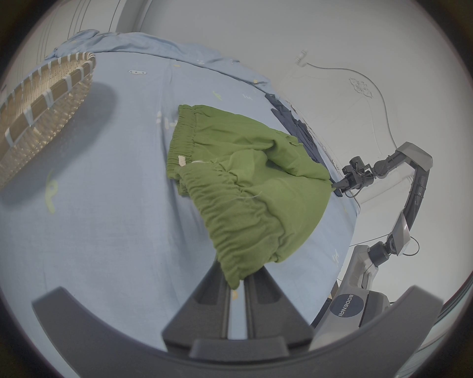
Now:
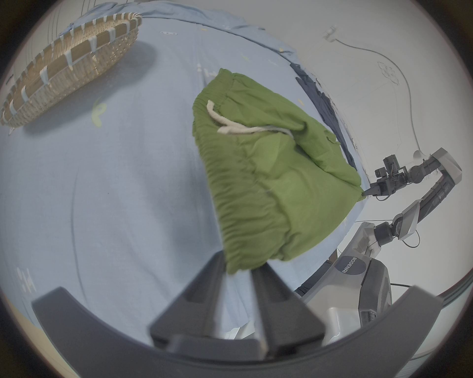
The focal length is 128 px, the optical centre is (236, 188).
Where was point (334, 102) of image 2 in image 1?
[310, 127]
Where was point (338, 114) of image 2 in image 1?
[315, 138]
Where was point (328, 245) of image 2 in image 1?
[320, 293]
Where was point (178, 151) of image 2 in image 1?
[130, 244]
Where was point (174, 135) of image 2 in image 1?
[125, 222]
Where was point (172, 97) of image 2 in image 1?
[123, 164]
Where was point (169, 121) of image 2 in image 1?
[118, 202]
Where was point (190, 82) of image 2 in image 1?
[146, 139]
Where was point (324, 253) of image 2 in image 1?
[317, 304]
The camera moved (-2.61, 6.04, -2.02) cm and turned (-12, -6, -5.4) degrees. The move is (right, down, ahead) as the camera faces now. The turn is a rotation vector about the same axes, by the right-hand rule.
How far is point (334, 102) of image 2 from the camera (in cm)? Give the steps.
In image 1: (310, 127)
Lens distortion: too large to triangulate
Depth: about 73.2 cm
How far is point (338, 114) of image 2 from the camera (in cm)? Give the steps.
In image 1: (315, 138)
Lens distortion: too large to triangulate
Depth: about 70.4 cm
